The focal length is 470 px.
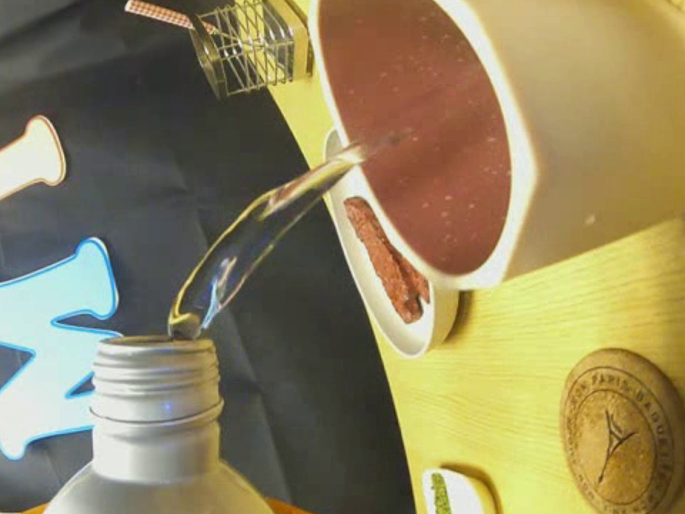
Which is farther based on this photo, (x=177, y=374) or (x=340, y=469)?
(x=340, y=469)

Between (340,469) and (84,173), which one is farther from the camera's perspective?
(84,173)

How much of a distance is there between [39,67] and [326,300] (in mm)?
741

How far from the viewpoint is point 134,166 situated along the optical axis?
2.337 ft

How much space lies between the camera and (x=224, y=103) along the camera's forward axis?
0.76 meters

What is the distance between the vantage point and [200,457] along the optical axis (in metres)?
0.09

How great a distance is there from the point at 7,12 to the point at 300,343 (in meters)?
0.82

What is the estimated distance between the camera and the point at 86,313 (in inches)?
25.02

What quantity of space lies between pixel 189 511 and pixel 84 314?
0.67m

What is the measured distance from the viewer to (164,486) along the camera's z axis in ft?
0.27

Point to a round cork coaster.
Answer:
[624,437]

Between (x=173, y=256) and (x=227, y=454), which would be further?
(x=173, y=256)

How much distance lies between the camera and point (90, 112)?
2.436ft

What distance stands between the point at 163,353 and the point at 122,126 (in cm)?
78.3

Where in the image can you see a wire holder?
(251, 44)

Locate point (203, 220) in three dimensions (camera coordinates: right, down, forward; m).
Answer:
(-0.208, -0.066, 0.690)

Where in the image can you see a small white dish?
[396,273]

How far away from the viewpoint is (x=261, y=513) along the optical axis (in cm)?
9.4

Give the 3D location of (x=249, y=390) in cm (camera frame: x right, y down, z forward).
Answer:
(-12.4, 21.3, 61.9)

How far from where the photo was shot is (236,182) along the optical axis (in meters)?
0.71

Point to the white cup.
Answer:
[612, 109]
